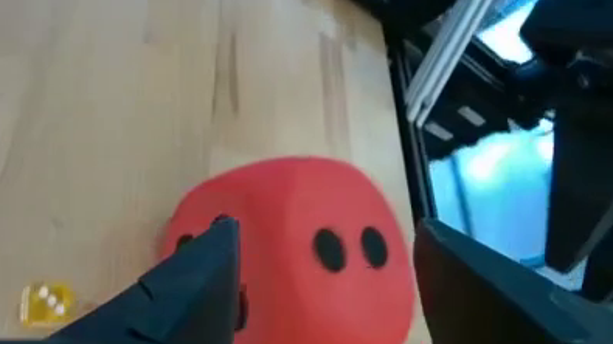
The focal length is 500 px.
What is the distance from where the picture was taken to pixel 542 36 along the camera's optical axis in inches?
9.38

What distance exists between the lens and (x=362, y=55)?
1.374ft

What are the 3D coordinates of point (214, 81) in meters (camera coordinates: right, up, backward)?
(-0.052, 0.051, -0.278)

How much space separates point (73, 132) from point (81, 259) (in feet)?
0.176

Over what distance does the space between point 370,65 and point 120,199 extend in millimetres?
268

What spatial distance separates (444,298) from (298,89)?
25.7 cm

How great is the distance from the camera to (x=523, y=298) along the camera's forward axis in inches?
2.87

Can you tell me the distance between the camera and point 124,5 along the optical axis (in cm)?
25.2

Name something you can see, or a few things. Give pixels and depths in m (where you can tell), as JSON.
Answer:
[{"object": "tiny yellow die", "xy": [48, 304], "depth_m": 0.175}, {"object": "red die", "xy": [295, 264]}]

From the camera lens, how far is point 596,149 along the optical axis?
250 mm

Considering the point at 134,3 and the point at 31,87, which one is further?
the point at 134,3

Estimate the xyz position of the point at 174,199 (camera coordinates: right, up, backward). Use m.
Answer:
(-0.061, -0.012, -0.230)

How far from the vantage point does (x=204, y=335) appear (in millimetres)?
75

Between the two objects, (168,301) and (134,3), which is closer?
(168,301)

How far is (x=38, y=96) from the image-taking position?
19.8 cm

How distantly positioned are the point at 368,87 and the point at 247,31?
124 mm

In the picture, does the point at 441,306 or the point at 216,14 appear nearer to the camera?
the point at 441,306

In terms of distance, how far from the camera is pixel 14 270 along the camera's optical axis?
0.560 feet
